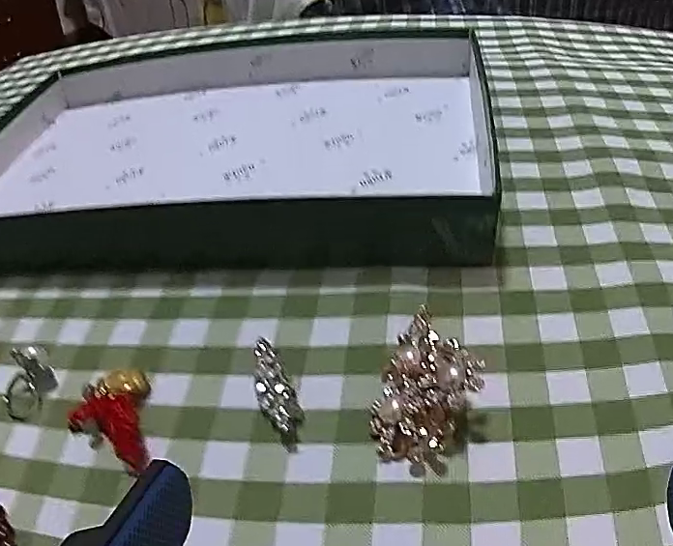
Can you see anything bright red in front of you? Yes, there is something bright red on the table.
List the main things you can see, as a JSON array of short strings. ["dark green box", "green and white checked cloth", "ring-like piece with a pale bead", "red and gold ornament", "silver sparkly ornament", "gold ornament with pearl-like beads"]
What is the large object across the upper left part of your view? It is an open, shallow dark green box with a white printed lining.
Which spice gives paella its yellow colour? Saffron
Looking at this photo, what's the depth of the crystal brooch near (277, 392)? 0.192 m, roughly.
